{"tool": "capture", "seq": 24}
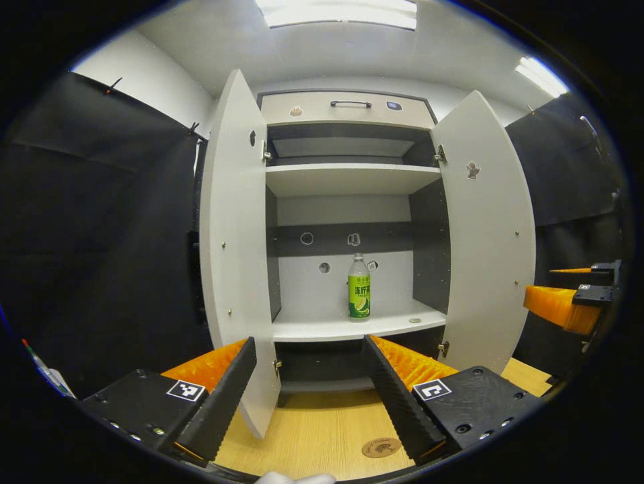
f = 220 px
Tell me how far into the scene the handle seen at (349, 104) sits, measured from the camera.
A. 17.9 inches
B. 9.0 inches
A. 17.9 inches
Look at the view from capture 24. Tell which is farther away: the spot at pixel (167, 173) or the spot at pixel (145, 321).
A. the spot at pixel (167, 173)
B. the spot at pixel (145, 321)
A. the spot at pixel (167, 173)
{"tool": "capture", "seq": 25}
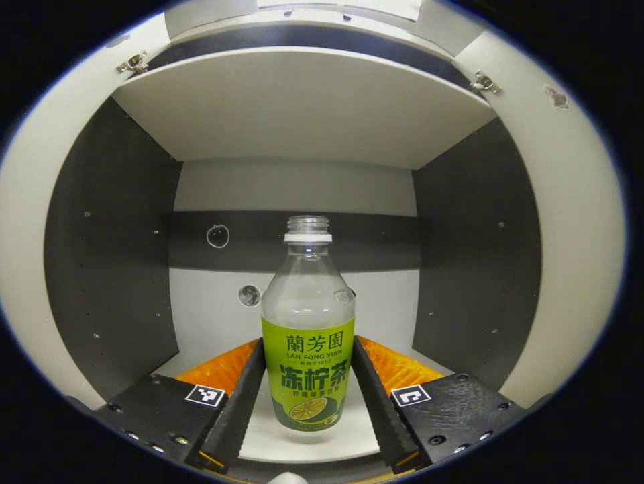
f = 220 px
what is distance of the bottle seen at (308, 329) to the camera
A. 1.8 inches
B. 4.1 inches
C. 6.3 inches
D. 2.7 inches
B. 4.1 inches
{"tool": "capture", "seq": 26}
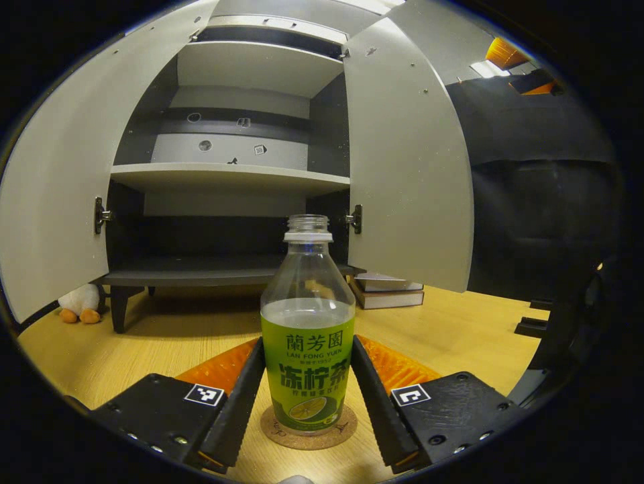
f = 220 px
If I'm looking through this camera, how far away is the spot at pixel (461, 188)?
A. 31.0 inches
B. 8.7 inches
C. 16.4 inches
B. 8.7 inches
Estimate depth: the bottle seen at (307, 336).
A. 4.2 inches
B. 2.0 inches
A. 4.2 inches
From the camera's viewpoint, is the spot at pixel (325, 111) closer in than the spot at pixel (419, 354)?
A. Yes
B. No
B. No
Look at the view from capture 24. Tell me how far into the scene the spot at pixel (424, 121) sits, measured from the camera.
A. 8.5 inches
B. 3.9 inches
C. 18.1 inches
C. 18.1 inches
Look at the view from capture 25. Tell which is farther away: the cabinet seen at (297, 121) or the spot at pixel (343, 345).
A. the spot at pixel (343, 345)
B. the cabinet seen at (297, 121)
B. the cabinet seen at (297, 121)
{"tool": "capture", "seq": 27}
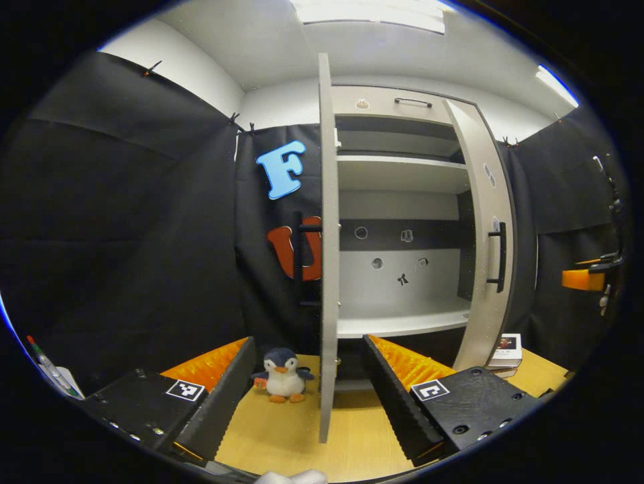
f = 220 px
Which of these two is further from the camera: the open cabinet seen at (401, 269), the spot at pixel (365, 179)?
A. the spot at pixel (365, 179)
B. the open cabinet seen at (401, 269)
B. the open cabinet seen at (401, 269)
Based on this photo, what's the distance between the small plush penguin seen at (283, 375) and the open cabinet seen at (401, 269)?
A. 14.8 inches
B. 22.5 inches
B. 22.5 inches
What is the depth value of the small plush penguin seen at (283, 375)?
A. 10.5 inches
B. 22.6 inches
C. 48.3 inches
B. 22.6 inches
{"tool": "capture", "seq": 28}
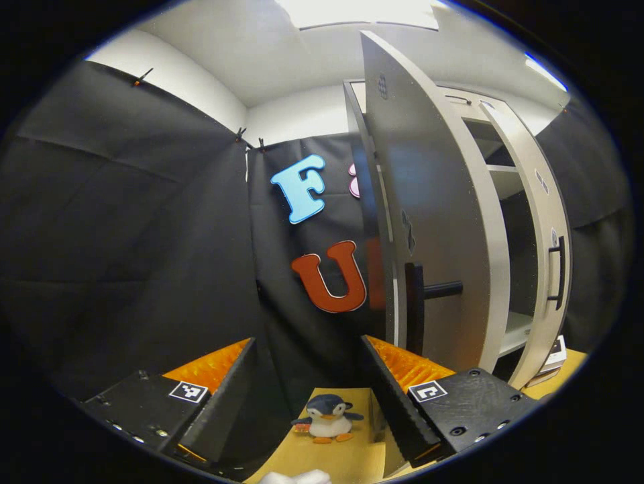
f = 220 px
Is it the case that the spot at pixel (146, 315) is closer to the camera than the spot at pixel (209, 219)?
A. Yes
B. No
A. Yes
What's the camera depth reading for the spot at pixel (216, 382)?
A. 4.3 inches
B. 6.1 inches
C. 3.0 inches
C. 3.0 inches
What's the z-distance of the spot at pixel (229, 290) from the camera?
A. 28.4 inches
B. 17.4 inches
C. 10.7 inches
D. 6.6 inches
A. 28.4 inches
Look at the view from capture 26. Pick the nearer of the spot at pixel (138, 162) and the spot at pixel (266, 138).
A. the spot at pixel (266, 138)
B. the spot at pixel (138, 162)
B. the spot at pixel (138, 162)
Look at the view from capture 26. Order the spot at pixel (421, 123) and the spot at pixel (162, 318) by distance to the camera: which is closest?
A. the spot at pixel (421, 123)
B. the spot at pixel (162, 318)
A. the spot at pixel (421, 123)
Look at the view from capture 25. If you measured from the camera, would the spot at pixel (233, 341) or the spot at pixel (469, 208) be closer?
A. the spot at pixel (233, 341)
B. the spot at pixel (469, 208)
B. the spot at pixel (469, 208)
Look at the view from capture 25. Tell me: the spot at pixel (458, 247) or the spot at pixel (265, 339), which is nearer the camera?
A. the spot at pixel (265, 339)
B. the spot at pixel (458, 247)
A. the spot at pixel (265, 339)
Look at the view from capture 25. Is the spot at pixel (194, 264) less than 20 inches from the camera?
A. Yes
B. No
A. Yes
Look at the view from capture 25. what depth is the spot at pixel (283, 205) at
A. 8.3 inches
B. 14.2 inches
B. 14.2 inches
